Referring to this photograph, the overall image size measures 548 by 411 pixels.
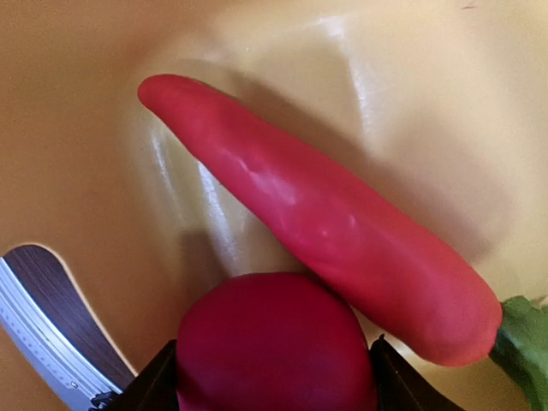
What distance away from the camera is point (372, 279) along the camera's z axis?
8.0 centimetres

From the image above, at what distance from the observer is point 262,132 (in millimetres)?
88

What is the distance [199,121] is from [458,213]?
0.107 metres

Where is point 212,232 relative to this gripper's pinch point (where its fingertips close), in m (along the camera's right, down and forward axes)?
(-0.031, -0.042, 0.037)

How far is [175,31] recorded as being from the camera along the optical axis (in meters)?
0.090

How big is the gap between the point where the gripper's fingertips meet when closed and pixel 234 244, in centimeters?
5.7

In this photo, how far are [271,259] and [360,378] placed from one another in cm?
6.9

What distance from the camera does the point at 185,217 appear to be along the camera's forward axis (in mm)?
129

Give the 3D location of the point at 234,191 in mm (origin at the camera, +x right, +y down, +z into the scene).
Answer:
(-14, -4, 90)

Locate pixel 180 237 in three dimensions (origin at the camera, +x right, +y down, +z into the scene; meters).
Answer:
(-0.045, 0.015, 0.127)

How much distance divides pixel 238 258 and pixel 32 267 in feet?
0.623

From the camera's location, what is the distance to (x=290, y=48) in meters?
0.097

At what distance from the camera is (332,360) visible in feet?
0.232

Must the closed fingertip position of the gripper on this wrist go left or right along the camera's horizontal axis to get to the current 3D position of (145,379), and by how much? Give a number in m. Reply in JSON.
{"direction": "left", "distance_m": 0.039}

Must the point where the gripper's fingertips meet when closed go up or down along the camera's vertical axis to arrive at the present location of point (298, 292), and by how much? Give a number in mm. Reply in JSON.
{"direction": "up", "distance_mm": 27}

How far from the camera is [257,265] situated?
0.132 metres

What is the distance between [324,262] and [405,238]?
0.025 metres

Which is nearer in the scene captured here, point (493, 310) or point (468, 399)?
point (493, 310)

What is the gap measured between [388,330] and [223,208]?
3.25 inches

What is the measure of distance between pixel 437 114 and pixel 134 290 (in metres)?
0.135

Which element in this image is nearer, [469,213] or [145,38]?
[145,38]

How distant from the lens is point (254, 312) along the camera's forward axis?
0.262 ft

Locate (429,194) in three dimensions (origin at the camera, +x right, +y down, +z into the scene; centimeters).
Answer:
(6.1, -0.4, 10.6)

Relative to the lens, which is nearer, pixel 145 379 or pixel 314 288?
pixel 145 379

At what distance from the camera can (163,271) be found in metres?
0.117
